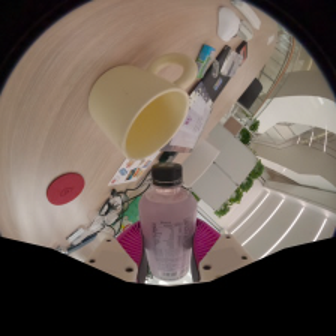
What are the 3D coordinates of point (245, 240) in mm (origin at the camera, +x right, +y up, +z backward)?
(3564, -3428, -4581)

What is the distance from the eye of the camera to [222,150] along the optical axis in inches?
110.01

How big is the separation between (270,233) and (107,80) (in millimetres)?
6074

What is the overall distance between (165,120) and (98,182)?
0.696 feet

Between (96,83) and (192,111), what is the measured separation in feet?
0.962

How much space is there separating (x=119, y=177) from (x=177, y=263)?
279mm

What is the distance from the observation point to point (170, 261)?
0.342 feet

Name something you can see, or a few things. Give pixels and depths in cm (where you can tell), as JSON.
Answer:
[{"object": "clear plastic water bottle", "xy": [167, 228]}, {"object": "white table", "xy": [60, 90]}, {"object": "red round disc", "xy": [65, 188], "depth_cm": 18.2}, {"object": "pale yellow cup", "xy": [138, 108], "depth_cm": 9.3}, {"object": "white chair", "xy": [228, 24]}, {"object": "dark cap", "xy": [168, 174], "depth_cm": 9.9}]

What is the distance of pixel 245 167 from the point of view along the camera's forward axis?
2644mm

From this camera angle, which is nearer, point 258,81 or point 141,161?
point 141,161

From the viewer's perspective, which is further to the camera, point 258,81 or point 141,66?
point 258,81

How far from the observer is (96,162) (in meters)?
0.221

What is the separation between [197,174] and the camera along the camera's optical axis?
1019 millimetres

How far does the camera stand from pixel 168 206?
95mm

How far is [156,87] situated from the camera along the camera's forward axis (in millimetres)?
96

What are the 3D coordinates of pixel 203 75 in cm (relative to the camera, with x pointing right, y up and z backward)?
(8.3, 22.0, -25.0)

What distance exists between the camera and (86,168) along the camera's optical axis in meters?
0.207

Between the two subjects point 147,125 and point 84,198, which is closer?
point 147,125
